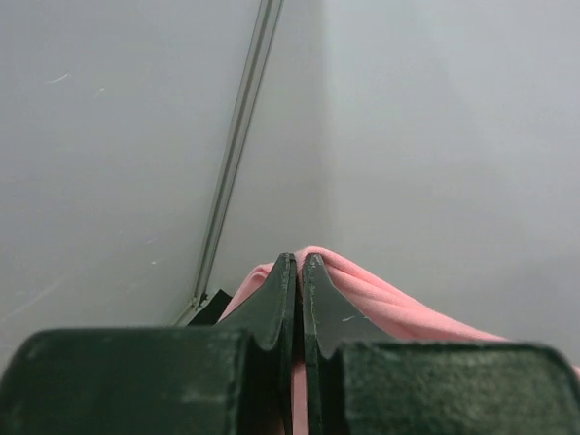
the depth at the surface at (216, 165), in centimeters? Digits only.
75.9

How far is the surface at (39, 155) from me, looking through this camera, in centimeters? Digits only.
35.1

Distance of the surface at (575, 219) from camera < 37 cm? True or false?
False

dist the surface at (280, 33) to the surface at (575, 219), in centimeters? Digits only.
63.3

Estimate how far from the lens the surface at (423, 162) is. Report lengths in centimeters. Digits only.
70.4

